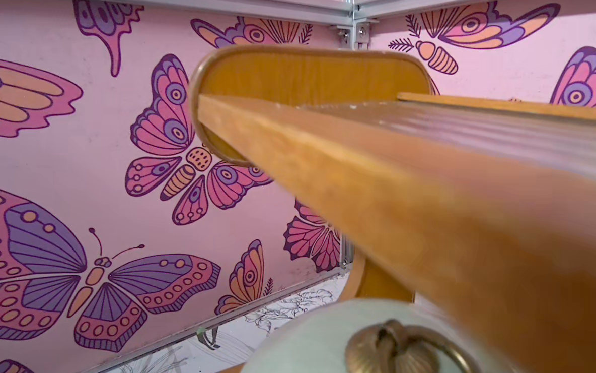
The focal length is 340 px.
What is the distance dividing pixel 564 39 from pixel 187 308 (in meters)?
0.58

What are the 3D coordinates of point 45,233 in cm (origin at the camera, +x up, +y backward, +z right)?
(-5.1, -43.2, -28.1)

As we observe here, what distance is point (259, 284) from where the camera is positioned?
0.59 m

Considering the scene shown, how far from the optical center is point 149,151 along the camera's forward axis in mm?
468

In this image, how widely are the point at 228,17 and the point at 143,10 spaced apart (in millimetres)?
98

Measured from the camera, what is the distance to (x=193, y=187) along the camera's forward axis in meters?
0.50

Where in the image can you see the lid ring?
(392, 362)

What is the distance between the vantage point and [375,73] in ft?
0.48

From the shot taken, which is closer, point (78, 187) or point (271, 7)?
point (78, 187)

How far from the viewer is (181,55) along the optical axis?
0.46 meters

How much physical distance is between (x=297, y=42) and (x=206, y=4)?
146 mm

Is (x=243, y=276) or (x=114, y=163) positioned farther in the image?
(x=243, y=276)

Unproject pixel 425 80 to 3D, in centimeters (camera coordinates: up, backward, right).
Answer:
(4.7, -15.6, 6.1)

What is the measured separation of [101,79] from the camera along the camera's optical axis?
429 millimetres

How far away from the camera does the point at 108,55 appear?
428mm

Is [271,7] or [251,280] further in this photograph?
[251,280]

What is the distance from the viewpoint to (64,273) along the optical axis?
0.45 meters

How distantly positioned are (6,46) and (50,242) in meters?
0.19
